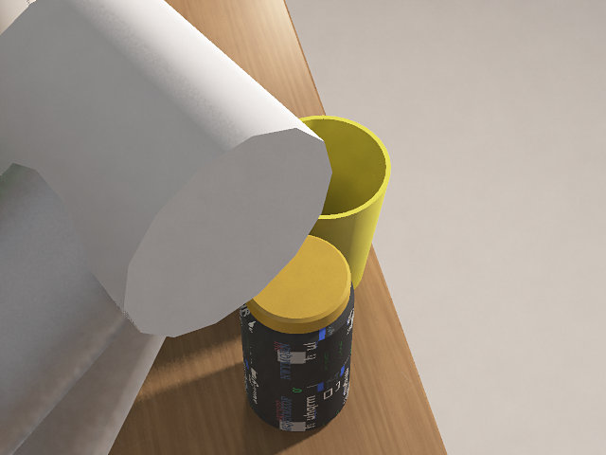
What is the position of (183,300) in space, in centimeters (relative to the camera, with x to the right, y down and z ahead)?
(-4.3, 2.6, 42.4)

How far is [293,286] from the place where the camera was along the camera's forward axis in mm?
680

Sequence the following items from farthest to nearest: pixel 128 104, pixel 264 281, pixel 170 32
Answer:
pixel 264 281 > pixel 170 32 > pixel 128 104

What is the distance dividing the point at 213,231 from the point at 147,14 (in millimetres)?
85

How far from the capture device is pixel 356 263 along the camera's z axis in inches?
31.60

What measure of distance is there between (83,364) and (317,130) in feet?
1.273

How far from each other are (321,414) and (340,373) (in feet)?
0.127

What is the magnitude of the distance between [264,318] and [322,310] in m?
0.033

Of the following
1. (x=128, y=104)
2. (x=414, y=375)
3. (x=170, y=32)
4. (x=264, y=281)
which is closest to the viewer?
(x=128, y=104)

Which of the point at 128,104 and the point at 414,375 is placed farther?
the point at 414,375

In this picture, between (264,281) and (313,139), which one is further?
(264,281)

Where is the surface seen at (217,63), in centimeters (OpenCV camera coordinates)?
(-3.0, -5.7, 41.9)

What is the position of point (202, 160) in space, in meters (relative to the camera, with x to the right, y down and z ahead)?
(-0.032, -0.021, 0.381)

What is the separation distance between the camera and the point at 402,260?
168.6cm

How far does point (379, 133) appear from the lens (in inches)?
72.12

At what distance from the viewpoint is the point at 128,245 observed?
1.268 feet

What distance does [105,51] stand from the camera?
0.411m

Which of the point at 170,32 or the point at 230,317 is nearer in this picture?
the point at 170,32

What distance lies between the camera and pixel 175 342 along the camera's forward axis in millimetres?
813

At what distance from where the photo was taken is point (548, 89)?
1.888 m

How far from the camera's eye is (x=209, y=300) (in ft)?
1.433

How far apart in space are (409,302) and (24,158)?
4.119ft
